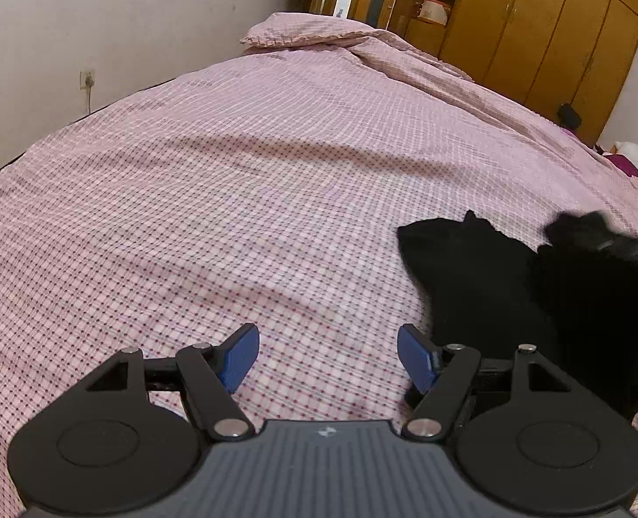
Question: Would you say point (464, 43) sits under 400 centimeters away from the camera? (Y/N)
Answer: Y

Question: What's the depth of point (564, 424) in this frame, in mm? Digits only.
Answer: 50

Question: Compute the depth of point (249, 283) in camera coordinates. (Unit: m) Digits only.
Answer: 0.228

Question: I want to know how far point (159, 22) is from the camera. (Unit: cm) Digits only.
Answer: 127.4

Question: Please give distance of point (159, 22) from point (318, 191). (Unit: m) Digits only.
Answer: 1.760

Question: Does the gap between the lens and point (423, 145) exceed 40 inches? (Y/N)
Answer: N

